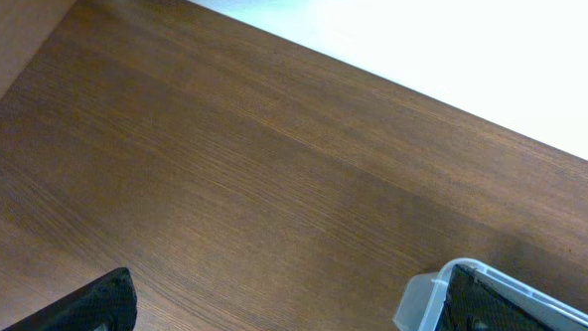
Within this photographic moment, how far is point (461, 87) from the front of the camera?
17.35 inches

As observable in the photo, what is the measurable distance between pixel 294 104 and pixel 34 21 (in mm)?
420

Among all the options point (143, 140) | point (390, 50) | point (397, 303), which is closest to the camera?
point (397, 303)

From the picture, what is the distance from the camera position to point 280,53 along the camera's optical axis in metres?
0.507

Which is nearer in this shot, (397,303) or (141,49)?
(397,303)

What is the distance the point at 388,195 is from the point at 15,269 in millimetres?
511

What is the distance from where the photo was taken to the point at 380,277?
1.363 feet

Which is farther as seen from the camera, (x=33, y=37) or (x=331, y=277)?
(x=33, y=37)

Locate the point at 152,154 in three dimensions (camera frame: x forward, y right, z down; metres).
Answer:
(0.464, -0.204, -0.016)

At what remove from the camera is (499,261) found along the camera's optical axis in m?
0.419

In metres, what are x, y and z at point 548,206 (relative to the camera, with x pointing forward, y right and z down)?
(0.437, 0.350, 0.056)

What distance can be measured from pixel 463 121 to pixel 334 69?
20.7 centimetres

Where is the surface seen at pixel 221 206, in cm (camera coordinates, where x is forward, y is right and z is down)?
(44.3, -9.9, 5.6)

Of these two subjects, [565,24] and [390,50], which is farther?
[390,50]

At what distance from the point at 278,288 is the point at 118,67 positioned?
16.26 inches

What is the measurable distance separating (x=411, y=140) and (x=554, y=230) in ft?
0.729

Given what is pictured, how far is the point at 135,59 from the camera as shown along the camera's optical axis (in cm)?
50.7

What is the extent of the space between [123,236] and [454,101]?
504 mm

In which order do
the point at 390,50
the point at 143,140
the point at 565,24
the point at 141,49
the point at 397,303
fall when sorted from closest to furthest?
the point at 565,24, the point at 397,303, the point at 390,50, the point at 143,140, the point at 141,49

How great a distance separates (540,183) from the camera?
446 mm

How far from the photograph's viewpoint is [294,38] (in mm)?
506

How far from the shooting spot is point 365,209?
1.443 feet

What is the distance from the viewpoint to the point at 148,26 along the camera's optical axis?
0.523 m
